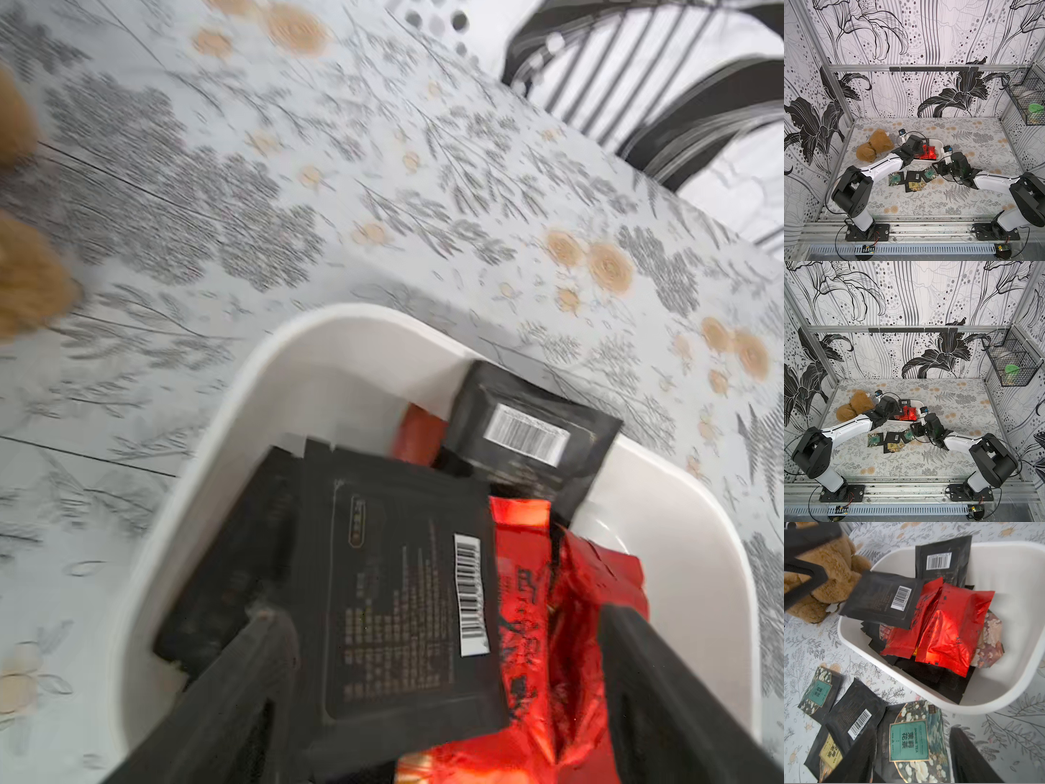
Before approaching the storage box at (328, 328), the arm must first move 0.041 m to the left and 0.012 m up.
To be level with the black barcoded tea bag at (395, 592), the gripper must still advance 0.044 m.
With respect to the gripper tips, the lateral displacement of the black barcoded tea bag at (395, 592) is 0.013 m to the left.
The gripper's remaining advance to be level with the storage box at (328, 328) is 0.108 m.
